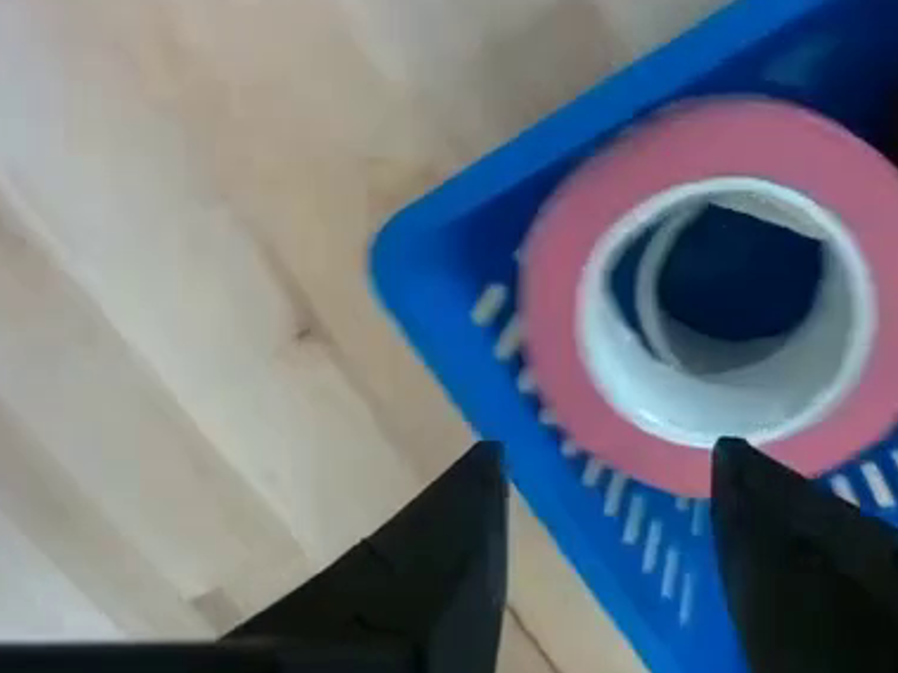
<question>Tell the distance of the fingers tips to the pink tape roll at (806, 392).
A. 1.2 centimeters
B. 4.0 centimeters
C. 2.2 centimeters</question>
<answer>B</answer>
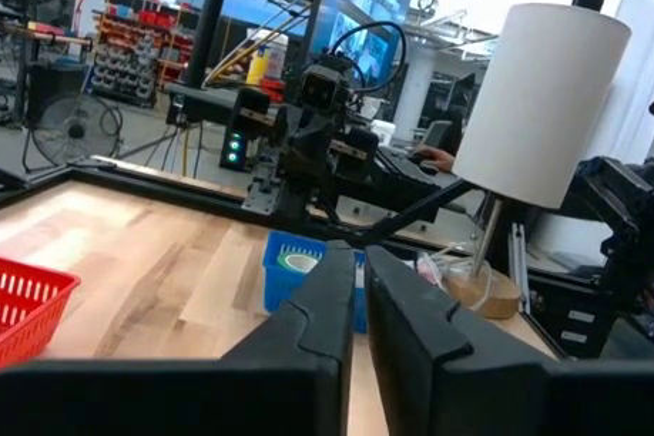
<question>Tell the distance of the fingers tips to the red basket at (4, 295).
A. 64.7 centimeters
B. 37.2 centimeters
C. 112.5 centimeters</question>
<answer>B</answer>
